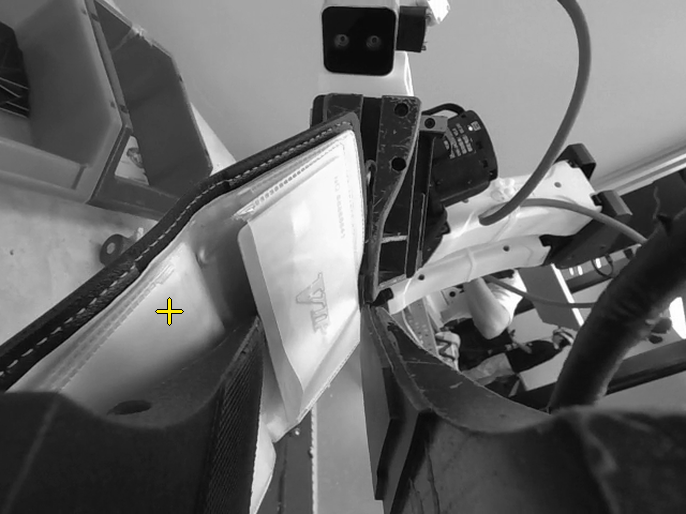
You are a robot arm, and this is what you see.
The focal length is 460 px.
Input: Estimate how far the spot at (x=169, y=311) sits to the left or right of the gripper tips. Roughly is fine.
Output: 37 millimetres left
